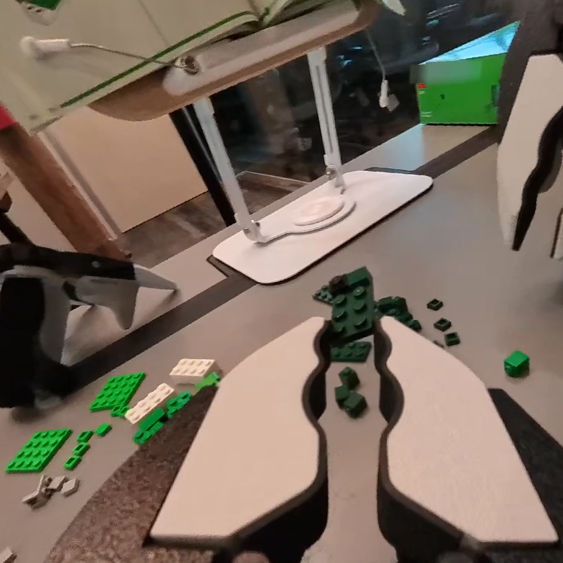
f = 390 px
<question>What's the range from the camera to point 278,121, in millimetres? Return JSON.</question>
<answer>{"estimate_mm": 3700}</answer>
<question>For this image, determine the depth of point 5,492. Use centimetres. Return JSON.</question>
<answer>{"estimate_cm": 26.7}</answer>
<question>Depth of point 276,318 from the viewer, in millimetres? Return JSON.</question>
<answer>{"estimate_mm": 319}</answer>
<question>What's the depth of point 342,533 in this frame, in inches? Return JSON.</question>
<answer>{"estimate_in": 5.9}</answer>
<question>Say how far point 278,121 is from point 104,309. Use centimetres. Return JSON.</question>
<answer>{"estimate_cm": 350.3}</answer>
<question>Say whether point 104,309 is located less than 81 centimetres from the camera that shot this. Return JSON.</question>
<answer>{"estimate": true}</answer>
